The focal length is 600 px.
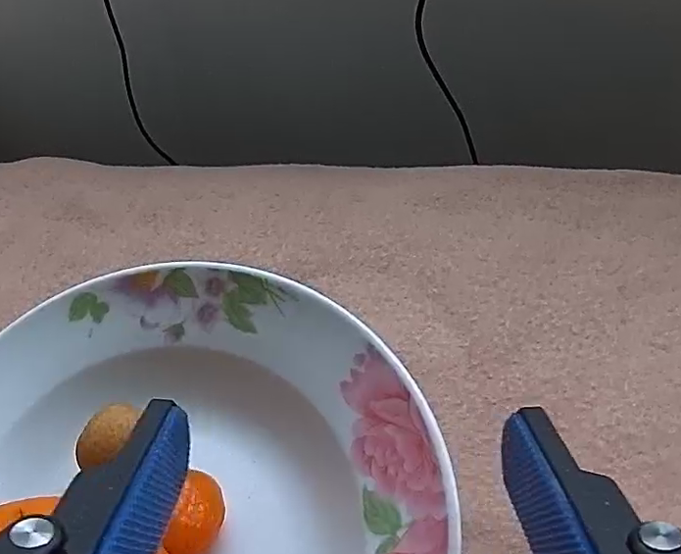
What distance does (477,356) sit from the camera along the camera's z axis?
0.195 meters

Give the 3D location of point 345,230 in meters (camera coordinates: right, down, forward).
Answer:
(0.002, -0.018, 0.242)

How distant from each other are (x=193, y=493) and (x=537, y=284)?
0.446 ft

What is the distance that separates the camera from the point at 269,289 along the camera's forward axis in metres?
0.186

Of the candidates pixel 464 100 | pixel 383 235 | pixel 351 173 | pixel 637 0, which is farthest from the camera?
pixel 464 100

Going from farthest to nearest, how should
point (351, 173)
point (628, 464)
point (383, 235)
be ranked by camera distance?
1. point (351, 173)
2. point (383, 235)
3. point (628, 464)

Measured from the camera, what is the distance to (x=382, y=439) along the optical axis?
155 mm

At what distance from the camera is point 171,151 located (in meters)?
0.467

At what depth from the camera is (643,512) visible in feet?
0.490

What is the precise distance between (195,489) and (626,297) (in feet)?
0.515

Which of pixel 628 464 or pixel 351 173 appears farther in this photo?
pixel 351 173

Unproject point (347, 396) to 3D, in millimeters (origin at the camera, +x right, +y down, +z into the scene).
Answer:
(2, 33, 166)

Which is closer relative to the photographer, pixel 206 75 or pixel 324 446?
pixel 324 446

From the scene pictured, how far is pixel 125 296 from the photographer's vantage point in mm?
198

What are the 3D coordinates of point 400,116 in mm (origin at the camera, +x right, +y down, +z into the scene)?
(40, -107, 393)

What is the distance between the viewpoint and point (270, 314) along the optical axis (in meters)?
0.185

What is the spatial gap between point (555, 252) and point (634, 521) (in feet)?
0.490

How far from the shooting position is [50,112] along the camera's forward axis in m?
0.473

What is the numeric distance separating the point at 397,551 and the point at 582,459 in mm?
66

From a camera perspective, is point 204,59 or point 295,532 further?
point 204,59

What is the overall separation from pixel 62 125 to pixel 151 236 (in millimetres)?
296

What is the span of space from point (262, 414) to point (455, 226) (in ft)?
0.350

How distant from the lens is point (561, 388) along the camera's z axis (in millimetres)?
182
